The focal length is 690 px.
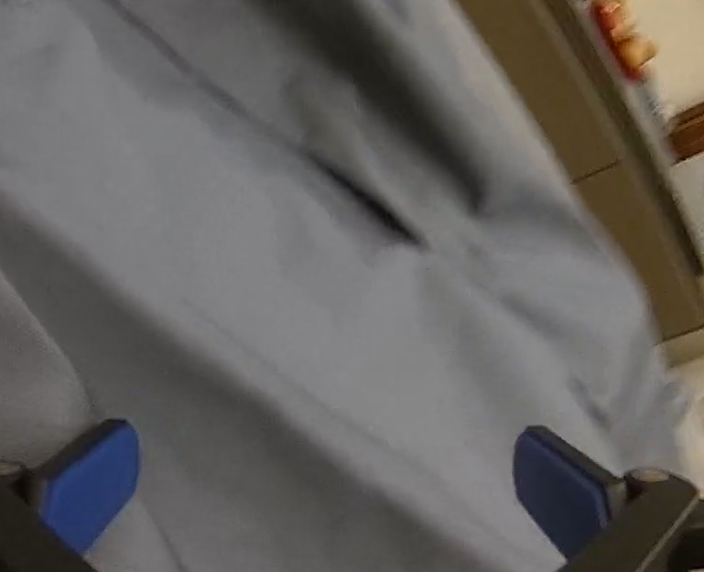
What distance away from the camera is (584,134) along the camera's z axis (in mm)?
1518

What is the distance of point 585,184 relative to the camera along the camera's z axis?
159.0 centimetres

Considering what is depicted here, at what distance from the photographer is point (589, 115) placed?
1.49 m

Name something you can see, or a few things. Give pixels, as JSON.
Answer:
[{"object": "grey trousers", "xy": [158, 167]}]

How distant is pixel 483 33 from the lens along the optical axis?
145.3cm
